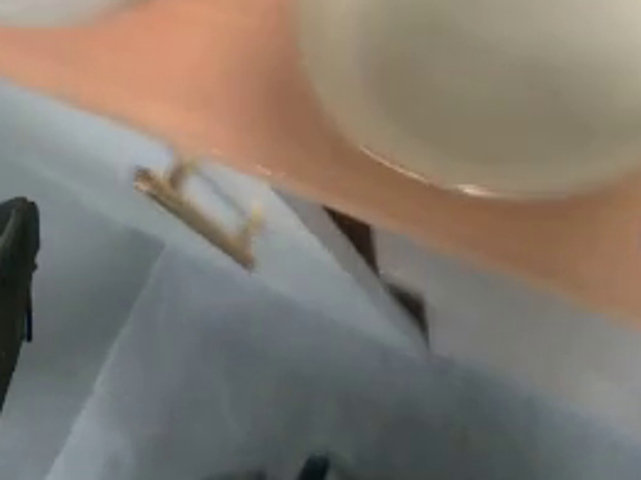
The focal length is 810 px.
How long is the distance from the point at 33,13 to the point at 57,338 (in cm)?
78.5

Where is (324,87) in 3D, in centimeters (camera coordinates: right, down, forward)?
(0.1, -5.2, 27.9)

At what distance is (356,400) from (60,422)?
41.3 centimetres

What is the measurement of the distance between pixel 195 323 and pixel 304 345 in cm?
16.4

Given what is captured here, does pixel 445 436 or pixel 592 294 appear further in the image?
pixel 445 436

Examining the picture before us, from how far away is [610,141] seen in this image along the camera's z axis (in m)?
0.250

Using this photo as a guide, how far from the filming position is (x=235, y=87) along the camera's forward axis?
29.7cm

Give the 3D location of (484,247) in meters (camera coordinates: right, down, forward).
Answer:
(0.051, 0.002, 0.254)

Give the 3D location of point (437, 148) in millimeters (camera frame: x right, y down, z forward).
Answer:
(38, -29, 263)

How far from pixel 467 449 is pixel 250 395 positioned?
292 mm

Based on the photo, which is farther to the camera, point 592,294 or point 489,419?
point 489,419

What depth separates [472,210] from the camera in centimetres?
26.0

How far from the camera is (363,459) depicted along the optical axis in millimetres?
1010

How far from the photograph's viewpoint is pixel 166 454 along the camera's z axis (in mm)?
1103

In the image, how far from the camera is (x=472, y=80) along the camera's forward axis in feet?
0.895

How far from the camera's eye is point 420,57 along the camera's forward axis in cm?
28.1

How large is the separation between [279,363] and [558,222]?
0.847m

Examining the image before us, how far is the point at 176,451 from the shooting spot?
109.9cm

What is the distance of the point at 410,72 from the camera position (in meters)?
0.280

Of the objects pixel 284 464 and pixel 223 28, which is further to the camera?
pixel 284 464

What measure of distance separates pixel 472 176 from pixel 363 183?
3.7 centimetres
